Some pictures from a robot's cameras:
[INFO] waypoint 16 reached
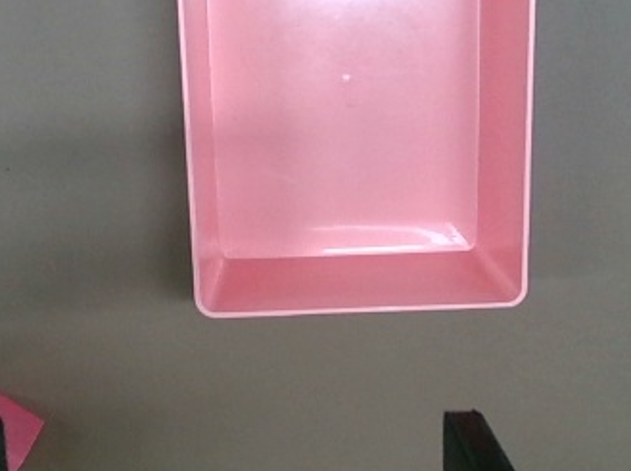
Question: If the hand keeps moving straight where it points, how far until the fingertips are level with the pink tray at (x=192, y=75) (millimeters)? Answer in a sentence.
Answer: To be level with the pink tray at (x=192, y=75), the gripper must still advance 400 millimeters.

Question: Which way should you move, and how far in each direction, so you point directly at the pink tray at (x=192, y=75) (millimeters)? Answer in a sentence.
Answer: The horizontal and vertical correction to target the pink tray at (x=192, y=75) is 47 millimeters left and 73 millimeters up.

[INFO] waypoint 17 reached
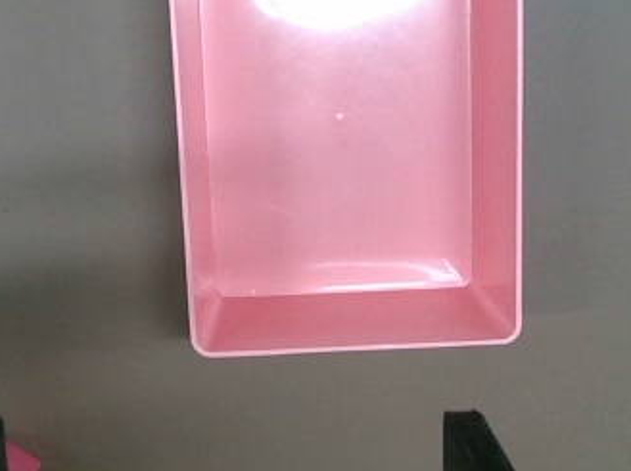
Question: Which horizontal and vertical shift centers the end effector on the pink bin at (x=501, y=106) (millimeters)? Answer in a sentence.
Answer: In the wrist camera view, aligning the jaws with the pink bin at (x=501, y=106) takes a move of 184 millimeters right and 50 millimeters up.

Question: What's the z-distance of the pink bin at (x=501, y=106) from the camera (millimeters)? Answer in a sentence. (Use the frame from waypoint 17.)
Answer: The distance between the camera and the pink bin at (x=501, y=106) comes out to 554 millimeters.

